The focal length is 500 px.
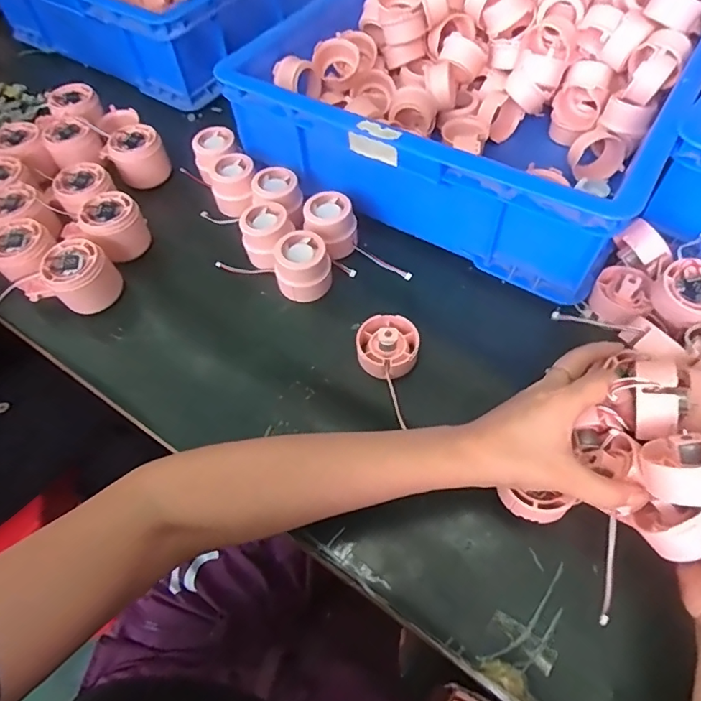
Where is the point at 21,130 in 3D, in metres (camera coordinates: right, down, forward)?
(-0.384, -0.257, 0.584)

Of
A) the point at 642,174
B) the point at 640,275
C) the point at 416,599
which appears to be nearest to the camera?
the point at 416,599

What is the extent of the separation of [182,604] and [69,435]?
0.28 meters

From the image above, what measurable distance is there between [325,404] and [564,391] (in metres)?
0.19

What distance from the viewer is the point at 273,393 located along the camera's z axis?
442 millimetres

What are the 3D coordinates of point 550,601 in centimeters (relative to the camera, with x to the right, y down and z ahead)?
(13.7, 17.2, 34.3)

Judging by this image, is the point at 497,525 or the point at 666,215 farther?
the point at 666,215

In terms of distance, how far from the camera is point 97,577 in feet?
0.90

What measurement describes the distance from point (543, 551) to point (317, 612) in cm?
26.8

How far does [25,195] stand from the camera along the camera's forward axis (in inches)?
20.64

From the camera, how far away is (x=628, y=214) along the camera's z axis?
1.226 ft

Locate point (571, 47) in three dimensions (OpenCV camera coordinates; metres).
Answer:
(0.239, -0.327, 0.540)

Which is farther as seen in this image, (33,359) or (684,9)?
(33,359)

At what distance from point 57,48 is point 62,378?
51.2 cm

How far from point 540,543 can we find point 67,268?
1.532ft

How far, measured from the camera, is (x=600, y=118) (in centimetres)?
54.3

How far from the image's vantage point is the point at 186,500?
0.30 meters

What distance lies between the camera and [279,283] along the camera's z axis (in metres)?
0.50

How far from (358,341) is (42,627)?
29.3cm

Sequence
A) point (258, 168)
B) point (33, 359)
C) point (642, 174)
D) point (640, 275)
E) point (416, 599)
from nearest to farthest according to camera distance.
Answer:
1. point (416, 599)
2. point (642, 174)
3. point (640, 275)
4. point (258, 168)
5. point (33, 359)

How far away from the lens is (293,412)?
0.43 metres

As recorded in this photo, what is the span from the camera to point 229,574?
46.6cm

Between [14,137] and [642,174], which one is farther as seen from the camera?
[14,137]
